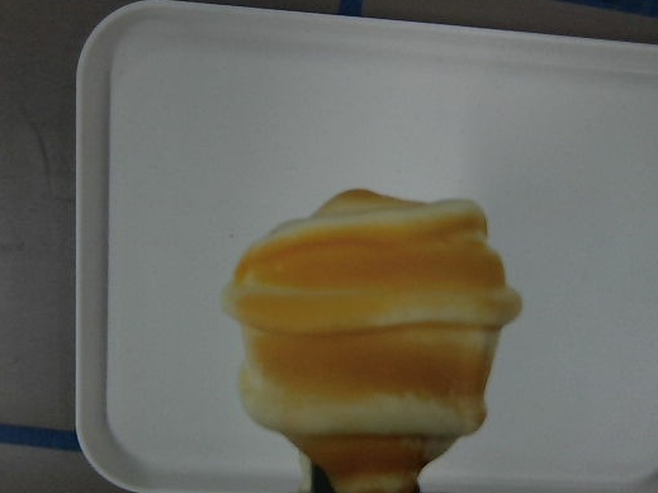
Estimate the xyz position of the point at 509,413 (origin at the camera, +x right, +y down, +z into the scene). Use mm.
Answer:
(88, 82, 289)

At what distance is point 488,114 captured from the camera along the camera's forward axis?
0.874 feet

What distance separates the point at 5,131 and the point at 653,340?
31.6 centimetres

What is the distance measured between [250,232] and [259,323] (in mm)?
147

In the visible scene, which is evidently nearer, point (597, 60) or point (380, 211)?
point (380, 211)

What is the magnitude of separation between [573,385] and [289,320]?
0.714ft

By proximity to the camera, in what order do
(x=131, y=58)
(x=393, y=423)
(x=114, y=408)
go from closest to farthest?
(x=393, y=423)
(x=131, y=58)
(x=114, y=408)

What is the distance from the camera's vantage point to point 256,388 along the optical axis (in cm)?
12.4

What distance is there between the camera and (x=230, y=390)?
0.909 feet

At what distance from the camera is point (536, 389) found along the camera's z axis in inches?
11.35

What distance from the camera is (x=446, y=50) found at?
0.856 ft

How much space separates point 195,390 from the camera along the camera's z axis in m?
0.28

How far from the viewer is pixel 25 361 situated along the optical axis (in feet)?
0.89

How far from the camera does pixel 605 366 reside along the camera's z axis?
0.29 m

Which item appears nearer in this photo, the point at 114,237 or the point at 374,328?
the point at 374,328

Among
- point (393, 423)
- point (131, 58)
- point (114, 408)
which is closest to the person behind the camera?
point (393, 423)

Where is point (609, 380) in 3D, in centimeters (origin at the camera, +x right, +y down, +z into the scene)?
(13.7, 6.6, 29.0)

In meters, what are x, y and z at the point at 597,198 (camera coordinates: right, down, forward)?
(0.124, -0.022, 0.276)

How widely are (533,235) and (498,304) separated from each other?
155mm

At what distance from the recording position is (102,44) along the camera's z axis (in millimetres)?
247

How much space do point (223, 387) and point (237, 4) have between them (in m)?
0.17

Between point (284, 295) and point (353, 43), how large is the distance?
168 mm

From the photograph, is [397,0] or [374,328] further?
[397,0]
